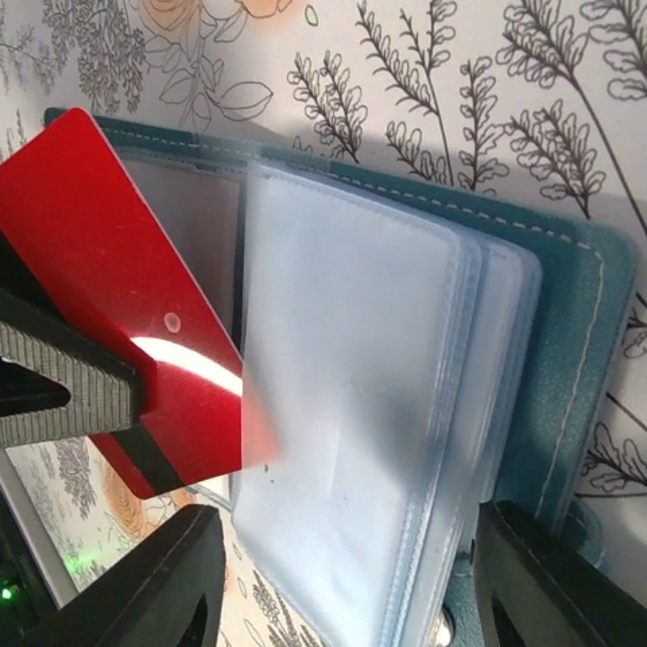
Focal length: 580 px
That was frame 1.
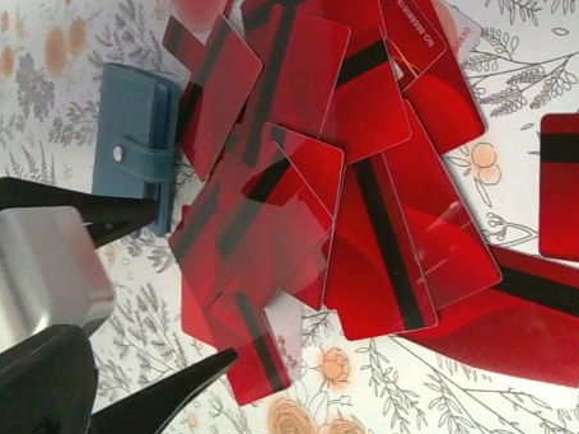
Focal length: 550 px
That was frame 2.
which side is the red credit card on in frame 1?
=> Left
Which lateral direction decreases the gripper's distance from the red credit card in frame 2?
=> Right
